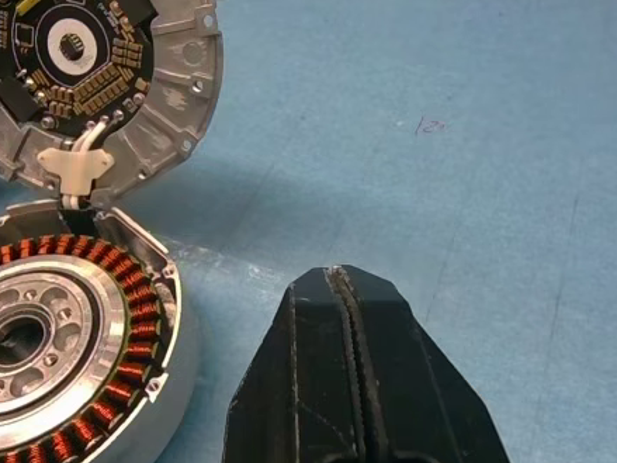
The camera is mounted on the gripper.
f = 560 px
What's the camera depth reading for the spot at (583, 175)?
(A) 205 mm
(B) 135 mm
=> (A) 205 mm
What is the depth value of the spot at (196, 306)?
(A) 100 mm
(B) 181 mm
=> (B) 181 mm
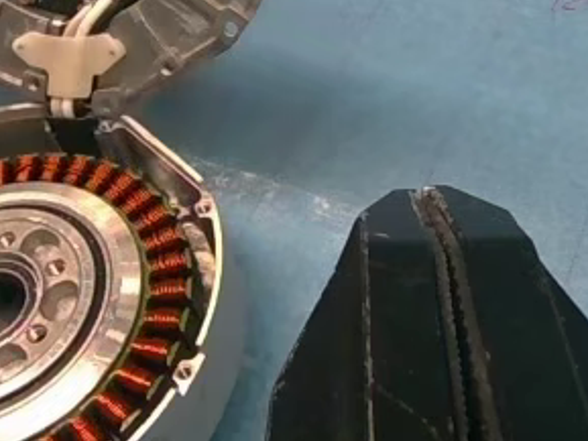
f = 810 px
What's the camera depth reading for the spot at (127, 291)?
(A) 225 mm
(B) 155 mm
=> (B) 155 mm
What is the depth value of the spot at (294, 214)?
(A) 192 mm
(B) 362 mm
=> (A) 192 mm
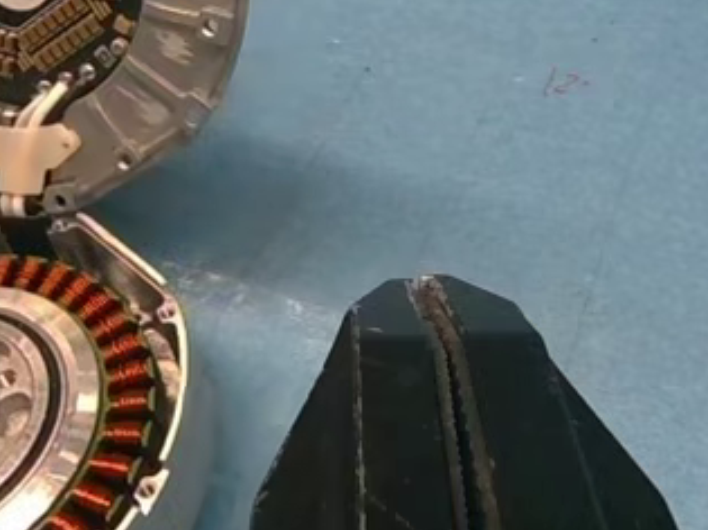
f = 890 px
What's the camera depth reading for the spot at (73, 418)?
(A) 32 mm
(B) 70 mm
(C) 152 mm
=> (C) 152 mm
What is the depth value of the spot at (464, 302)?
(A) 189 mm
(B) 90 mm
=> (B) 90 mm
